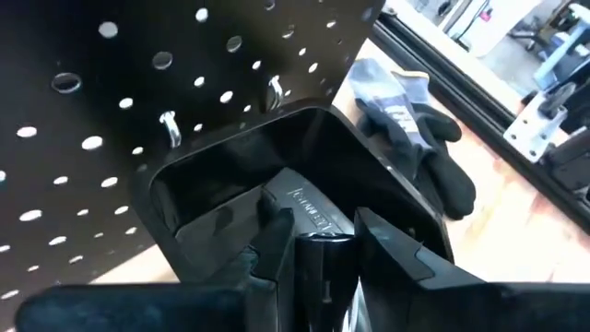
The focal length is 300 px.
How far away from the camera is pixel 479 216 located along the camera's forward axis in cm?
31.9

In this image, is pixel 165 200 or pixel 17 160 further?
pixel 165 200

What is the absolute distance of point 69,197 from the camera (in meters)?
0.107

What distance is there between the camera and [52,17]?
6.3 cm

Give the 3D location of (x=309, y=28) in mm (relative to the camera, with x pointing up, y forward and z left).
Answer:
(58, 123, -5)

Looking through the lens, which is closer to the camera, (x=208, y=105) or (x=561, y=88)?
(x=208, y=105)

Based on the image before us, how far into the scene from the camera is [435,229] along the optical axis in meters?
0.129

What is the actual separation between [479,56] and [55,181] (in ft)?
10.004

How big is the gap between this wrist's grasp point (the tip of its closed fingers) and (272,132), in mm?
51

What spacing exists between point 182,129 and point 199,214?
0.046 meters

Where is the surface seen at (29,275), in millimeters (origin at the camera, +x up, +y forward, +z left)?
(-45, 125, 114)

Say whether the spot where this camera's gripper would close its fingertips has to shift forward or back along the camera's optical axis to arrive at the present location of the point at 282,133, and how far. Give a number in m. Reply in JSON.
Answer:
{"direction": "forward", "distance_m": 0.035}

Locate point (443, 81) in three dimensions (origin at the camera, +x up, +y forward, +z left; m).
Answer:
(0.122, 0.415, -0.204)

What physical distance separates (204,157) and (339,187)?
74mm

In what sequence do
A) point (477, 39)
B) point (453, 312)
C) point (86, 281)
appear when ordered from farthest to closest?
point (477, 39), point (86, 281), point (453, 312)

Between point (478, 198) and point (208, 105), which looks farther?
point (478, 198)

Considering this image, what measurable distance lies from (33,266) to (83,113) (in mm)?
82

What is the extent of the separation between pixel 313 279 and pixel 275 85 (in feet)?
0.291

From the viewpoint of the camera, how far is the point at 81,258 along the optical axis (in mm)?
142

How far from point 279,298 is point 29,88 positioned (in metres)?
0.077

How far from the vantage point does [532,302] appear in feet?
0.116

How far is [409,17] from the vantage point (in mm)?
500

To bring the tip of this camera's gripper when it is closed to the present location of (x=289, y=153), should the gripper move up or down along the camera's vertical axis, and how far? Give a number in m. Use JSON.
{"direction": "up", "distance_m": 0.027}

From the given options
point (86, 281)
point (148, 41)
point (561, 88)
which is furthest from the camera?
point (561, 88)

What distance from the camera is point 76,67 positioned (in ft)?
0.243

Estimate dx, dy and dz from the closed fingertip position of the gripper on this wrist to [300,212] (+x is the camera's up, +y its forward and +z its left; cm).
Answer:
(-0.2, 3.5, 0.8)

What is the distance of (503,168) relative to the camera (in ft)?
1.231
